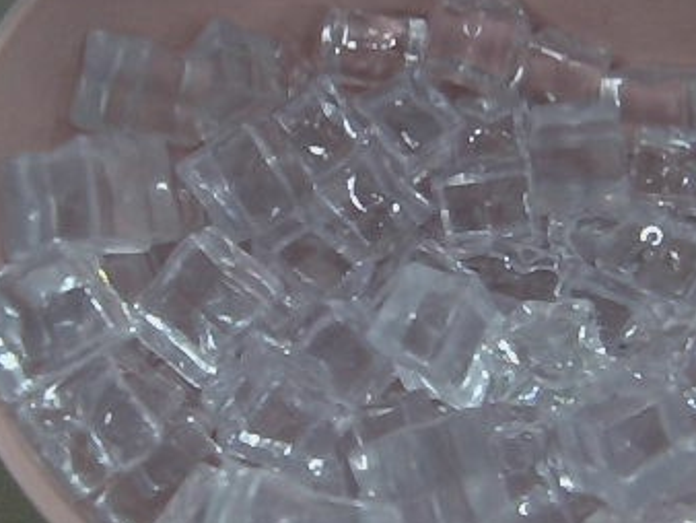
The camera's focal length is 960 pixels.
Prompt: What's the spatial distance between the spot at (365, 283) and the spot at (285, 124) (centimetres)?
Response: ~4.5 cm

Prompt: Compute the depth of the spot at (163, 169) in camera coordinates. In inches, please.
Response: ~8.7 in

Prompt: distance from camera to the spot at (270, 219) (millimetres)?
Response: ~226 mm

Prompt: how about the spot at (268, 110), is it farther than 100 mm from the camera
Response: Yep

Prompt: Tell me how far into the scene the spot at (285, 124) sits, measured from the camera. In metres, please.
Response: ~0.235 m

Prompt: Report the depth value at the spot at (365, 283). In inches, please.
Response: ~8.8 in

